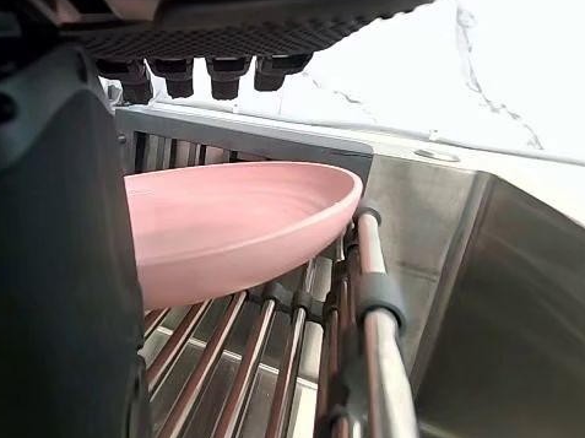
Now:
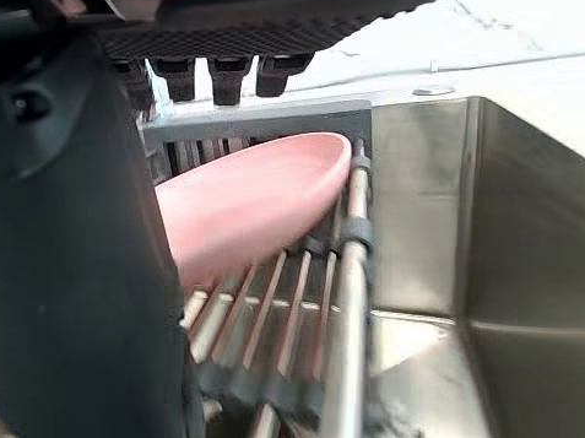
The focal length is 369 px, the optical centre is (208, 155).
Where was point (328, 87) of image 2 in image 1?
[322, 127]
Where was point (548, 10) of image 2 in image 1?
[560, 111]
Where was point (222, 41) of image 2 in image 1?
on the gripper
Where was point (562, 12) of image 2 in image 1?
[572, 117]
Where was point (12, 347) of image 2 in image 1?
on the gripper
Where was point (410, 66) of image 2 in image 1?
[410, 129]
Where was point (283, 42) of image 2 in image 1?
on the gripper
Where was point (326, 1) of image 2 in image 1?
on the gripper
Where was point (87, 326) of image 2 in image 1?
on the gripper
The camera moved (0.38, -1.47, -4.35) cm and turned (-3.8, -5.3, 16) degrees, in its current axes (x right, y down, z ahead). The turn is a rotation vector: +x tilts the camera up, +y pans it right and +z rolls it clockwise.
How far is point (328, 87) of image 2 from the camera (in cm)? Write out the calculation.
Same point in image 1: (322, 127)
Lens distortion: small
Corrected for the turn = (322, 127) rotated by (3.8, 5.3, -16) degrees = (345, 65)
Shift in y = 65 - 87 = -22 px
Pixels from centre = 65 - 155 = -90 px
Depth = (focal length · move down - pixels from centre · move ahead) / shift = (369 · (-1.47) - (-90) · (-4.35)) / (-22) = (-542.43 - 391.5) / (-22) = -933.93 / (-22) = 42.5 cm
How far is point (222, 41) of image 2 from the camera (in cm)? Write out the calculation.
Same point in image 1: it moves with the camera, so can't triangulate
Estimated depth ≈ 7.5 cm
